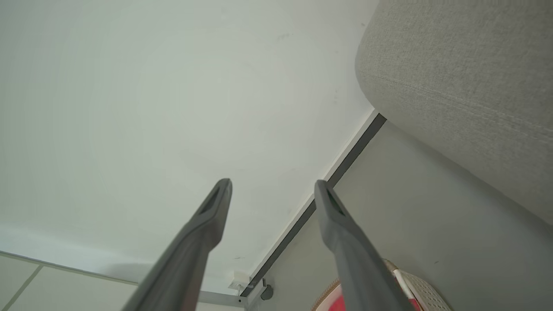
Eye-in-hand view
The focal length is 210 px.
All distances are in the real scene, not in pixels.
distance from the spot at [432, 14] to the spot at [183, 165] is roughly 72.6 centimeters
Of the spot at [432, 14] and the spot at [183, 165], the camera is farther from the spot at [183, 165].
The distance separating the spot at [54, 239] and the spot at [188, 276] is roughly 122.8 centimeters.
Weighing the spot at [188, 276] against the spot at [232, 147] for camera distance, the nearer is the spot at [188, 276].
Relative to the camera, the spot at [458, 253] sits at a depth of 41.2 centimeters.
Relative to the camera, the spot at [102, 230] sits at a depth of 84.9 centimeters.
